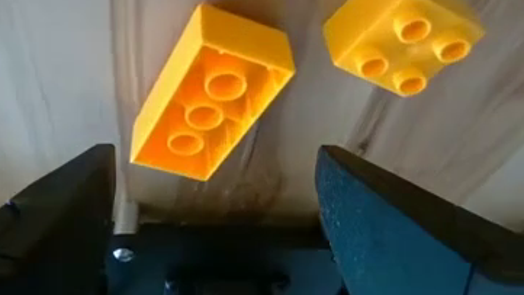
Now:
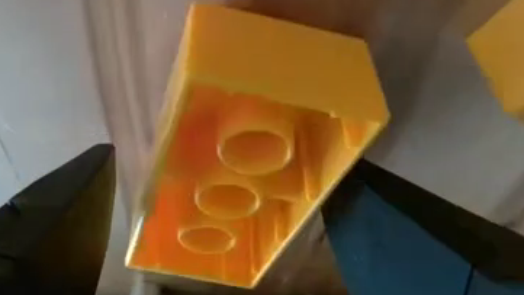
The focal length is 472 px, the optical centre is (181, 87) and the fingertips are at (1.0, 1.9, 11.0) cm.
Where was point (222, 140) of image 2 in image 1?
[209, 79]
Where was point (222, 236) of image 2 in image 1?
[195, 142]
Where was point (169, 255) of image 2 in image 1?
[159, 155]
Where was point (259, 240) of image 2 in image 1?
[215, 145]
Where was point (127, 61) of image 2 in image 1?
[132, 36]
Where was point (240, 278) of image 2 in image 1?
[199, 171]
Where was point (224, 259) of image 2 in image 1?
[192, 159]
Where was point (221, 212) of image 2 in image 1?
[198, 125]
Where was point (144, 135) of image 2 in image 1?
[138, 83]
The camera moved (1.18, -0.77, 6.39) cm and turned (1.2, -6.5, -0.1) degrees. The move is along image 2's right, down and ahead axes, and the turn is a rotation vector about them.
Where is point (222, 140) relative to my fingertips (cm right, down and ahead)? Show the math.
In image 1: (209, 79)
Lens distortion: small
With the camera's turn undone = (209, 79) rotated by (-1.2, 6.5, 0.1) degrees = (263, 89)
Shift in y = 89 − 140 = -51 px
Pixels from centre = 89 − 87 = 2 px
Depth = (focal length × move down − pixels from centre × move ahead) / shift = (472 × (-0.77) − 2 × 6.39) / (-51) = (-363.44 − 12.78) / (-51) = -376.22 / (-51) = 7.4 cm
Right of the camera = (x − centre x) × depth / focal length = (222 − 181) × 7.4 / 472 = 0.6 cm
Down from the camera = (y − centre y) × depth / focal length = (140 − 87) × 7.4 / 472 = 0.8 cm
From the fingertips = (right, down, depth) − fingertips = (0.6, 0.8, 7.4) − (1.0, 1.9, 11.0) = (-0.4, -1.1, -3.6) cm
Would the fingertips close on that exact spot? no
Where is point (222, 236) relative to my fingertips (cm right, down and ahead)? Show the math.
In image 1: (195, 142)
Lens distortion: small
With the camera's turn undone = (195, 142) rotated by (-1.2, 6.5, 0.1) degrees = (249, 153)
Shift in y = 153 − 236 = -83 px
Pixels from centre = 153 − 87 = 66 px
Depth = (focal length × move down − pixels from centre × move ahead) / shift = (472 × (-0.77) − 66 × 6.39) / (-83) = (-363.44 − 421.74) / (-83) = -785.18 / (-83) = 9.5 cm
Right of the camera = (x − centre x) × depth / focal length = (222 − 181) × 9.5 / 472 = 0.8 cm
Down from the camera = (y − centre y) × depth / focal length = (236 − 87) × 9.5 / 472 = 3.0 cm
From the fingertips = (right, down, depth) − fingertips = (0.8, 3.0, 9.5) − (1.0, 1.9, 11.0) = (-0.2, 1.1, -1.5) cm
Would the fingertips close on that exact spot? yes
